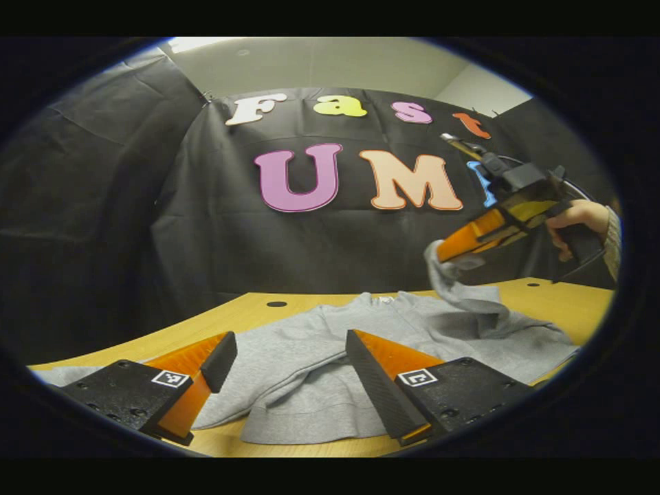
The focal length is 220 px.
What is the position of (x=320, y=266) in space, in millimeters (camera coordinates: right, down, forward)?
(-35, 76, 776)

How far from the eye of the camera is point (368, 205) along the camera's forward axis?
0.756m

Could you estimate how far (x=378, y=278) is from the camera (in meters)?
0.753

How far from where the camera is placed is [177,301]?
2.183ft

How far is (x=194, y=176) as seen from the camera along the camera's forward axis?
707 mm

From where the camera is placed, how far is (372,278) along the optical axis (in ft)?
2.481

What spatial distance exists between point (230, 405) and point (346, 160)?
0.843 metres

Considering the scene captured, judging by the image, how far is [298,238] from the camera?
0.769 meters

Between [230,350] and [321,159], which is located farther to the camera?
[321,159]

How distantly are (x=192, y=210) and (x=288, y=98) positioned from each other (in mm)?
730

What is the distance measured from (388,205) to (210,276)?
27.57 inches

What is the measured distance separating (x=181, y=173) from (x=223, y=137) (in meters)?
0.248

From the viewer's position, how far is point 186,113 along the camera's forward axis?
669 millimetres

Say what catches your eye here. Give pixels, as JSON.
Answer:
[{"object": "grey garment", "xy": [302, 386]}]

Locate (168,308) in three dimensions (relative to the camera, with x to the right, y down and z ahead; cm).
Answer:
(-62.1, 27.2, 65.3)

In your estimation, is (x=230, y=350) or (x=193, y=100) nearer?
(x=230, y=350)

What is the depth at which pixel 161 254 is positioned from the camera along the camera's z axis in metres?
0.657
